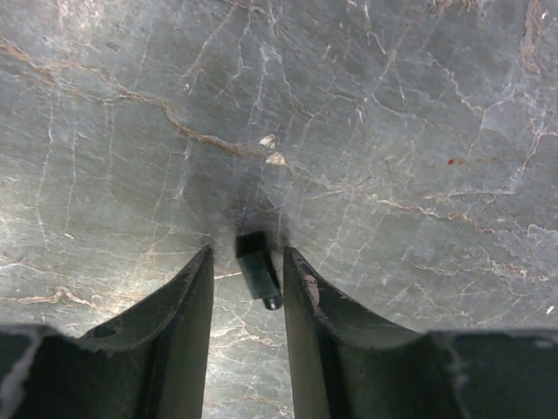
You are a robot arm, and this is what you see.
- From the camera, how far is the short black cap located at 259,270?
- Approximately 0.144 m.
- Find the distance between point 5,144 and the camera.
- Approximately 0.115 m.
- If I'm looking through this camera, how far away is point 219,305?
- Approximately 0.164 m.
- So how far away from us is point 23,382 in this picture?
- Approximately 0.030 m.
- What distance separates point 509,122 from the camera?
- Approximately 0.136 m.
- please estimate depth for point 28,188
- Approximately 0.124 m.
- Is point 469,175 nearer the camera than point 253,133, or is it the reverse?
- Point 253,133.
